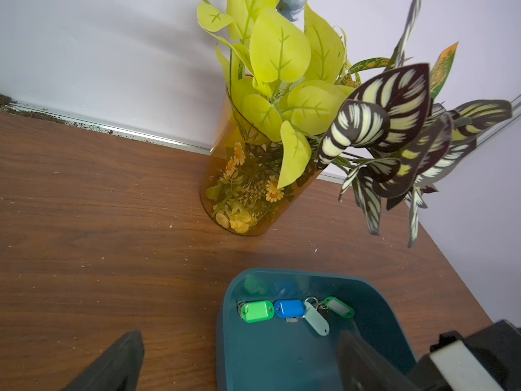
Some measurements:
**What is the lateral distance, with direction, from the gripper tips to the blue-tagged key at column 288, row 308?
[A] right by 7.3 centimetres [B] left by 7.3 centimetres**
[A] right by 7.3 centimetres

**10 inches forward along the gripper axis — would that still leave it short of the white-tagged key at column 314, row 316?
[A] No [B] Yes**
[A] No

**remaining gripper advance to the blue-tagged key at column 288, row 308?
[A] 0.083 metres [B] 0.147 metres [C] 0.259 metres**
[B] 0.147 metres

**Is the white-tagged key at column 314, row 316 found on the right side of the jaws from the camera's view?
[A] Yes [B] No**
[A] Yes

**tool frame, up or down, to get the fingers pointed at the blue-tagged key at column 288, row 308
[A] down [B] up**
[A] down

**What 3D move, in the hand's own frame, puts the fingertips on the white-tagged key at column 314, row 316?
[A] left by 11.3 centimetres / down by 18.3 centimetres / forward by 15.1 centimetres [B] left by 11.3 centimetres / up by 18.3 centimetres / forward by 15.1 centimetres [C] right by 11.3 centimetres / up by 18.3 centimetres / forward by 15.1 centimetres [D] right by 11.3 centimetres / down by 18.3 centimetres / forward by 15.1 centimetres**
[D] right by 11.3 centimetres / down by 18.3 centimetres / forward by 15.1 centimetres

